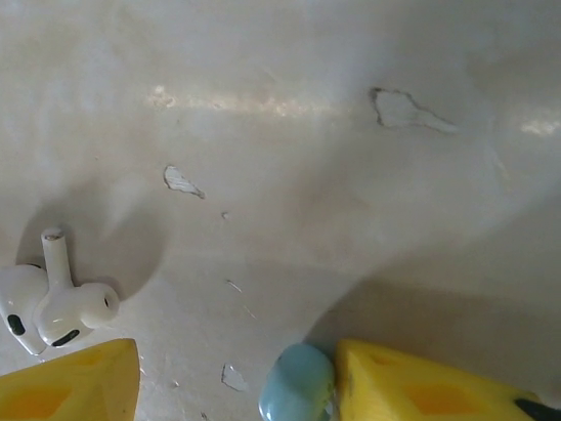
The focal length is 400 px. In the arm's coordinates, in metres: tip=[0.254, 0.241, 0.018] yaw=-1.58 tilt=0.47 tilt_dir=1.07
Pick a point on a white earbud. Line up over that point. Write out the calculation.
White earbud: pixel (15, 289)
Going straight down, the gripper lands at: (251, 338)
Offset right in the picture ~ -0.068 m
Offset up in the picture ~ 0.006 m
Picture right, in the arm's axes = (cos(yaw), sin(yaw)) = (cos(-1.58), sin(-1.58)) = (-0.009, -1.000)
Picture up, in the arm's axes = (-sin(yaw), cos(yaw)) = (1.000, -0.009)
Move = offset right * picture right + offset up * picture up = -0.068 * (-0.009, -1.000) + 0.006 * (1.000, -0.009) = (0.007, 0.068) m
New position = tip + move = (0.254, 0.241) + (0.007, 0.068) = (0.261, 0.309) m
Distance to move = sqrt(0.007**2 + 0.068**2) = 0.068 m
Already lined up (within 0.02 m)? 0.068 >= 0.02, so no
